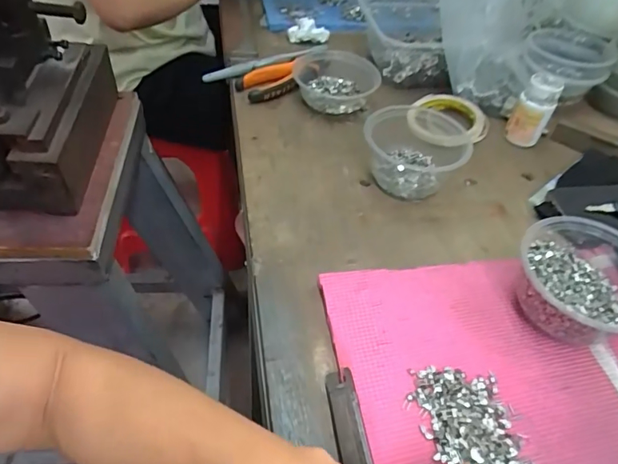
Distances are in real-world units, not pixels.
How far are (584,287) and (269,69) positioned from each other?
464 mm

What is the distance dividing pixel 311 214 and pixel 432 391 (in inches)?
8.57

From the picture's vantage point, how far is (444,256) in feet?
1.533

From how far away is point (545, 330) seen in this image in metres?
0.395

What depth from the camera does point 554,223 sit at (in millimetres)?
418

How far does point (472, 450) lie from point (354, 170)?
0.321m

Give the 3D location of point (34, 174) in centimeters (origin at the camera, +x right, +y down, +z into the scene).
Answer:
(-27.5, -5.7, 47.1)

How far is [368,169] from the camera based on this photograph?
1.812ft

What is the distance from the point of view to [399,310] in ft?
1.359

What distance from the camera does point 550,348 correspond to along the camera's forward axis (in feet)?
1.324

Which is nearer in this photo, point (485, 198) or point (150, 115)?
point (485, 198)

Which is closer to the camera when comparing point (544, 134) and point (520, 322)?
point (520, 322)

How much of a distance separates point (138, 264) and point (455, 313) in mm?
982

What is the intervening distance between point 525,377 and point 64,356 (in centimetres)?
34.9

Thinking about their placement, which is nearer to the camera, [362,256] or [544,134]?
[362,256]

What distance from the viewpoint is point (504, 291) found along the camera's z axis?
1.424ft

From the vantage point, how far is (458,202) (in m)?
0.526

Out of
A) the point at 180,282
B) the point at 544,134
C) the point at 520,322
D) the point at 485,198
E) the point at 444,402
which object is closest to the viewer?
the point at 444,402

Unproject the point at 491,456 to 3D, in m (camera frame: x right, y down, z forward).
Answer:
(0.129, 0.159, 0.333)

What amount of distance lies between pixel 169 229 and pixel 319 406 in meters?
0.596

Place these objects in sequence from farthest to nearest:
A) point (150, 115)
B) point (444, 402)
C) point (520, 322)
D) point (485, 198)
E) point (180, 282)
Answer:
point (180, 282) > point (150, 115) > point (485, 198) > point (520, 322) > point (444, 402)

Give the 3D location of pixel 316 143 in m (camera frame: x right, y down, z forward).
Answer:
(0.010, -0.109, 0.579)

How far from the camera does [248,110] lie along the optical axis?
0.616m
